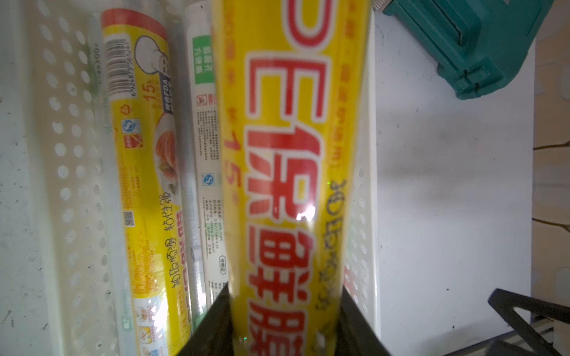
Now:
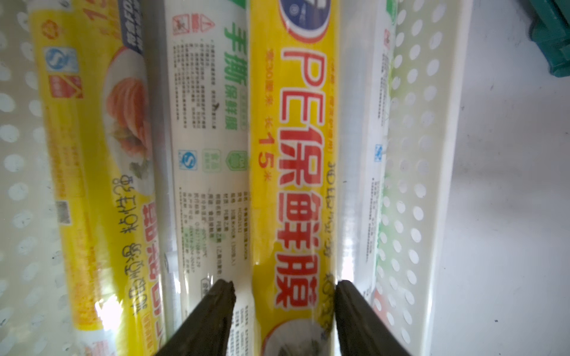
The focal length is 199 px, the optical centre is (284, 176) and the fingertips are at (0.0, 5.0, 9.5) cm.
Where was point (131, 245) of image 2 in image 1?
[170, 238]
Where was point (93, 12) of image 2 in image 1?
[148, 96]
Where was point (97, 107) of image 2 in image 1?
[150, 151]
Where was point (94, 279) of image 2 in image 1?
[148, 261]
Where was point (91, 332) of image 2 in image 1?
[146, 299]
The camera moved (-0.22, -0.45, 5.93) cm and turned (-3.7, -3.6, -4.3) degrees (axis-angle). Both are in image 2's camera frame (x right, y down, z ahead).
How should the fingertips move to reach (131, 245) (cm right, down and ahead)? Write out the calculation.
Same point in image 1: (170, 238)
Lens distortion: small
Without the rotation = (170, 238) rotated by (3.7, 3.6, 4.3) degrees = (184, 215)
Disparity in x = 184 - 131 = 53 px
Pixels from centre = 184 - 284 = -100 px
Depth = (focal length * move right - pixels from centre * move ahead) / disparity = (199 * (-0.22) - (-100) * 5.93) / 53 = (-43.78 - (-593)) / 53 = 549.22 / 53 = 10.4 cm
Right of the camera ≈ -8.0 cm
Down from the camera ≈ 3.3 cm
Offset = (right, down, depth) - fingertips = (-8.0, 3.3, 10.4) - (0.0, 5.0, 9.5) = (-8.0, -1.7, 0.9) cm
If I closed now, would that point be between the fingertips? no
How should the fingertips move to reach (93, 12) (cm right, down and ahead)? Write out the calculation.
Same point in image 1: (148, 96)
Lens distortion: small
Without the rotation = (148, 96) rotated by (3.7, 3.6, 4.3) degrees = (169, 75)
Disparity in x = 169 - 93 = 76 px
Pixels from centre = 169 - 284 = -115 px
Depth = (focal length * move right - pixels from centre * move ahead) / disparity = (199 * (-0.22) - (-115) * 5.93) / 76 = (-43.78 - (-681.95)) / 76 = 638.17 / 76 = 8.4 cm
Right of the camera ≈ -8.1 cm
Down from the camera ≈ -6.5 cm
Offset = (right, down, depth) - fingertips = (-8.1, -6.5, 8.4) - (0.0, 5.0, 9.5) = (-8.1, -11.5, -1.1) cm
If I closed now, would that point be between the fingertips? no
